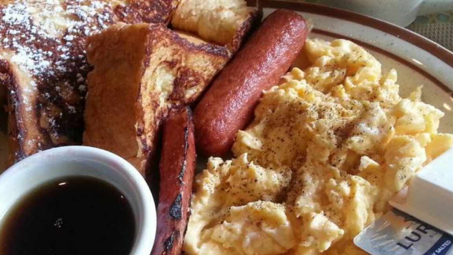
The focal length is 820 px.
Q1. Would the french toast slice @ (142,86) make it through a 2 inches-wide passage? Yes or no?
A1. no

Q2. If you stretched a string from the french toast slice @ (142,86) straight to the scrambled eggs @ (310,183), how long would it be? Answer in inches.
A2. ~3.5 inches

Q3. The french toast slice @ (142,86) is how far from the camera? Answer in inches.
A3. ~14.8 inches

